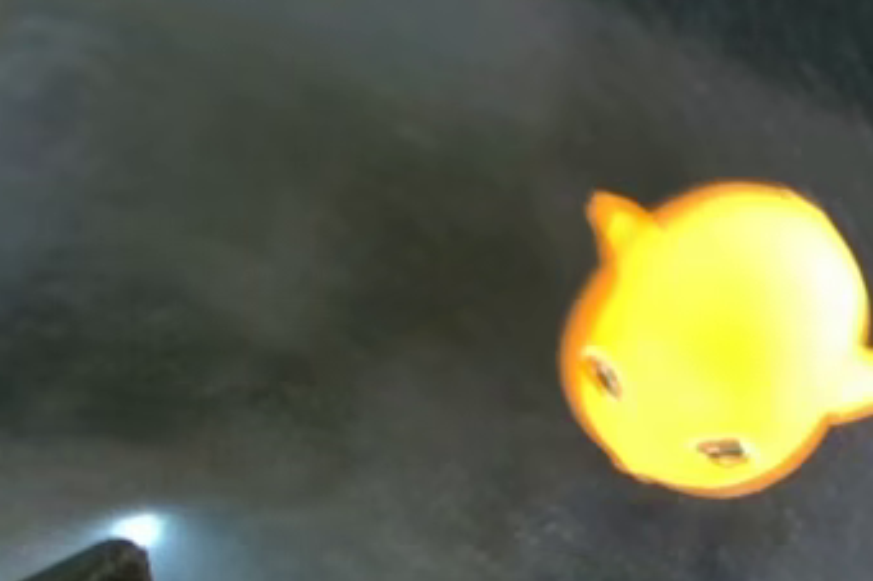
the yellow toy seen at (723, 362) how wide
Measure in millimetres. 61 mm wide.
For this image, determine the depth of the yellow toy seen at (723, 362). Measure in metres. Roughly 0.150 m.
